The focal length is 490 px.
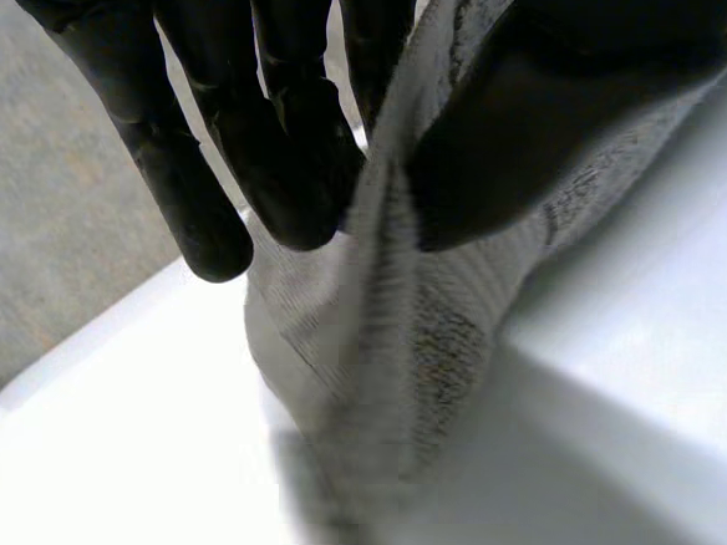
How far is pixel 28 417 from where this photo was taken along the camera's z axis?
1.407 ft

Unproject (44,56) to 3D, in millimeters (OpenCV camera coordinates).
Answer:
(-349, -236, 525)

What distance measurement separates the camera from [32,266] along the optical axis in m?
0.570

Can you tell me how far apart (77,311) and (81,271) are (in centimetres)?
5.1

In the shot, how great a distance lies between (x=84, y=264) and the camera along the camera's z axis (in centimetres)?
59.0

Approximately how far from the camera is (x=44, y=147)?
54.5 cm

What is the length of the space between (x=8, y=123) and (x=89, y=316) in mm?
237

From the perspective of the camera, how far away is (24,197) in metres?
0.550

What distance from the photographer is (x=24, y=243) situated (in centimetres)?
56.1

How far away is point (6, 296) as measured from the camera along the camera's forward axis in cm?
56.7

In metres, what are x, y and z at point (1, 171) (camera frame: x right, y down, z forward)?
(-0.403, -0.113, 0.535)

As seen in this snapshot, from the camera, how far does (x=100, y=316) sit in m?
0.591

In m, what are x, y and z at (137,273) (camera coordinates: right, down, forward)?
(-0.286, 0.001, 0.615)

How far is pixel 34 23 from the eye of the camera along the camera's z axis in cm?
51.5

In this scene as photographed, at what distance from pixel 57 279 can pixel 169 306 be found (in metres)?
0.220

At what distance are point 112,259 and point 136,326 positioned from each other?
0.174 meters
